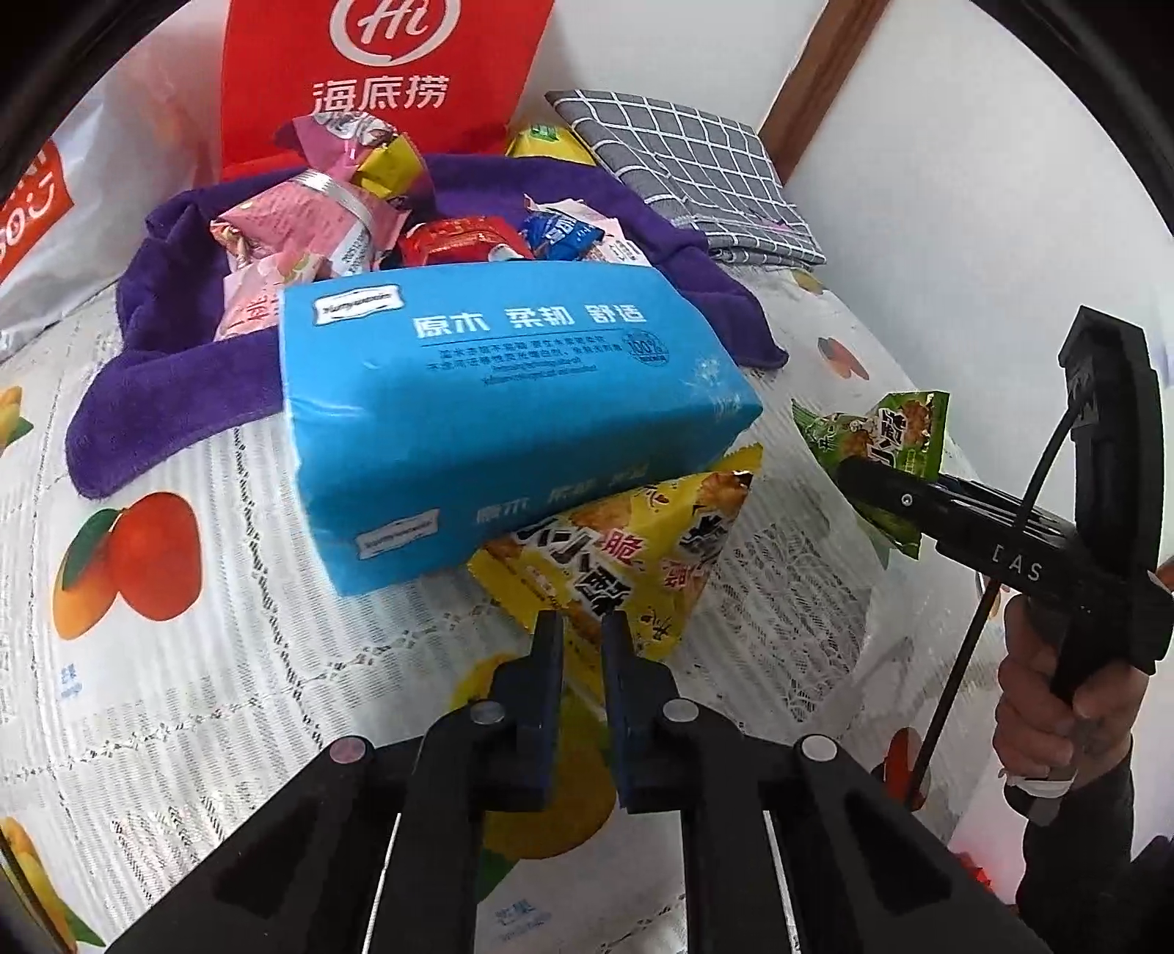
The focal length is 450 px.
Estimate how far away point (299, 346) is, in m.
0.098
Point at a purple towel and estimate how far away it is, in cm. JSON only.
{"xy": [202, 402], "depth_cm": 12.1}
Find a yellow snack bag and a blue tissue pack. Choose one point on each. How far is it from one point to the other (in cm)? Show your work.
Yellow snack bag: pixel (637, 551), depth ≈ 12.6 cm
Blue tissue pack: pixel (458, 405), depth ≈ 10.4 cm
Difference across the image ≈ 5.8 cm
Depth difference = 12.6 − 10.4 = 2.2 cm
Straight-line distance = √(difference across the image² + depth difference²) = √(5.8² + 2.2²) = 6.2 cm
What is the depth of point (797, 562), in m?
0.194
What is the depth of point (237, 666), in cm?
10.3
